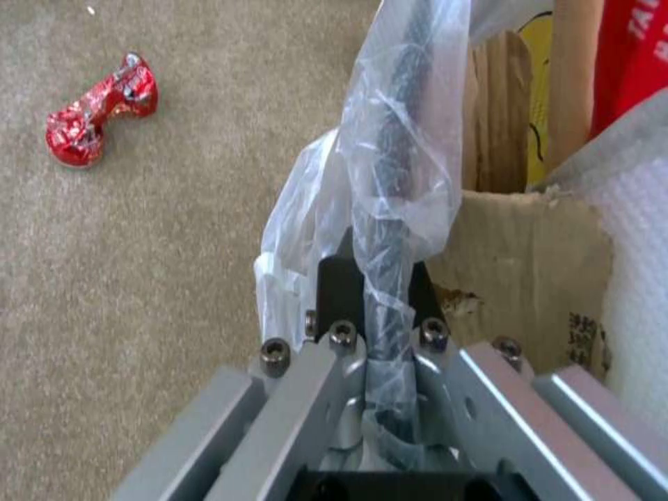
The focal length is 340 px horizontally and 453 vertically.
- I'd like the distance from the camera to the spot at pixel (273, 92). (in cm) No need to be exact. Format: JSON
- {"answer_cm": 47}
- From the spot at pixel (19, 30), how far is the spot at pixel (65, 261) in cm? No need to be exact. Format: JSON
- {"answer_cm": 26}
- Is the spot at pixel (108, 426) or the spot at pixel (162, 142) the nearer one? Format: JSON
- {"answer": "spot at pixel (108, 426)"}
- How much is the distance from the spot at pixel (273, 92) to the spot at pixel (90, 475) in cm? No need to be exact. Format: JSON
- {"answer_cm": 38}
- Camera distance of the spot at pixel (65, 261) in cm? No need to be exact. Format: JSON
- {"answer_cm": 35}
- need distance the spot at pixel (137, 383) to the spot at pixel (108, 426)
(in cm) No need to be exact. Format: JSON
- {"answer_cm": 3}
